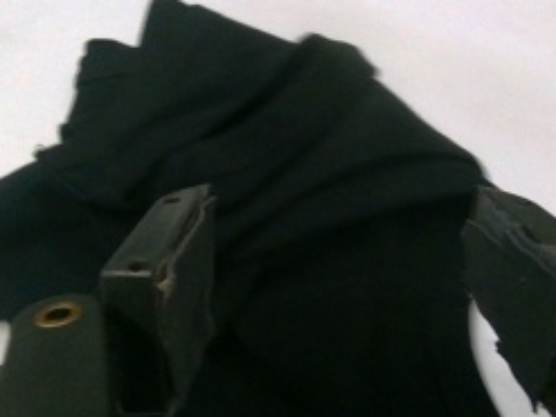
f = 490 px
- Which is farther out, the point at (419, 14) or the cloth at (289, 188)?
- The point at (419, 14).
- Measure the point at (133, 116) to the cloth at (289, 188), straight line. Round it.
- 3 in.
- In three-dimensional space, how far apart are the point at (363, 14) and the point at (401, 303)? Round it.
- 8 in.
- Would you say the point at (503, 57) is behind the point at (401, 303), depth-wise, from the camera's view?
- Yes.
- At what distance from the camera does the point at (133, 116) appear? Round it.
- 8 in.
